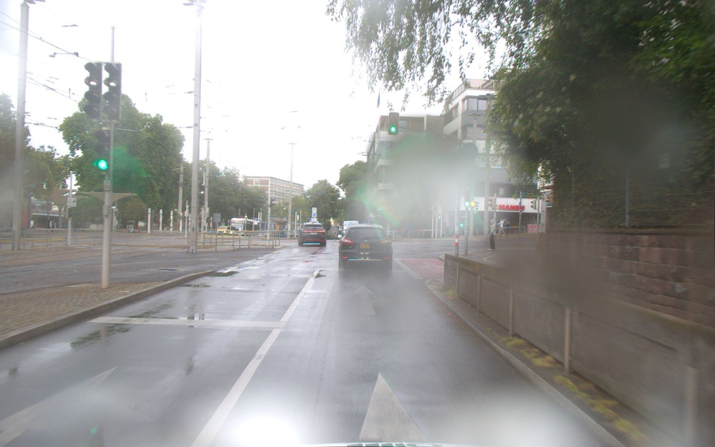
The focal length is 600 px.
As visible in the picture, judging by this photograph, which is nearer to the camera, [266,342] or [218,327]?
[266,342]

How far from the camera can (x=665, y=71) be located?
851cm

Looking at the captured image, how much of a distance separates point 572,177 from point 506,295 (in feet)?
17.7

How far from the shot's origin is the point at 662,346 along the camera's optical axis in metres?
4.27

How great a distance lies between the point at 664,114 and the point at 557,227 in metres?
4.80

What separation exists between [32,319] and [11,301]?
8.64 ft

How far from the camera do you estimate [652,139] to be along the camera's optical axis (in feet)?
30.8

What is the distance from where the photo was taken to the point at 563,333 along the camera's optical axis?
20.5 ft

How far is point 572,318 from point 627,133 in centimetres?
550

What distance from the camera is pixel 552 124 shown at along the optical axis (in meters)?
11.2

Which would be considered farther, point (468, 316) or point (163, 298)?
point (163, 298)

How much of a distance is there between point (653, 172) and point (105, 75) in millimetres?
10189

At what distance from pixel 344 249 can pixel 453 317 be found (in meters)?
9.65

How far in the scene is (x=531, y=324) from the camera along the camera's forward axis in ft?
24.2

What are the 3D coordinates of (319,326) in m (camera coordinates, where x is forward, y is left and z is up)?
(8.57, 0.63, -1.44)

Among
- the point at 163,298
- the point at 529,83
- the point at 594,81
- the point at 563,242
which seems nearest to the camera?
the point at 594,81

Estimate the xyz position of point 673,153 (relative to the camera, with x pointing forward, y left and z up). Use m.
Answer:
(8.68, -4.47, 0.92)

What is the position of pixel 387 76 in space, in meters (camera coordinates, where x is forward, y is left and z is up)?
(11.19, -0.46, 2.55)

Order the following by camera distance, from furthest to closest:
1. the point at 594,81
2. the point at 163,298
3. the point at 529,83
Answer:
the point at 529,83
the point at 163,298
the point at 594,81

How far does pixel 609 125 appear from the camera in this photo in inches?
432

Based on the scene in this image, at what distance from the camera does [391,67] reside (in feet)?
37.0

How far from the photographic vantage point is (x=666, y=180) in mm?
8976

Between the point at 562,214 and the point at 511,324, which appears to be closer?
the point at 511,324
